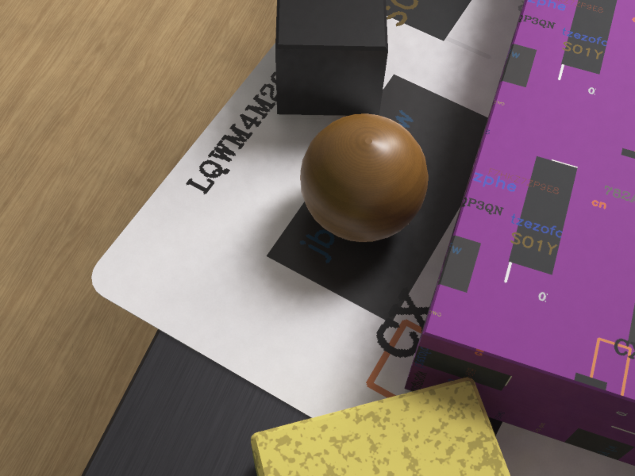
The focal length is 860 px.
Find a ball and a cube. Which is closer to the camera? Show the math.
Ball: at (363, 178), depth ≈ 35.3 cm
Cube: at (330, 56), depth ≈ 39.2 cm
Compare the depths: 35.3 < 39.2
Closer to the camera: ball
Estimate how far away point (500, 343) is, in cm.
30.9
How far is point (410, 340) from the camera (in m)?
0.374
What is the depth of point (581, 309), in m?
0.316
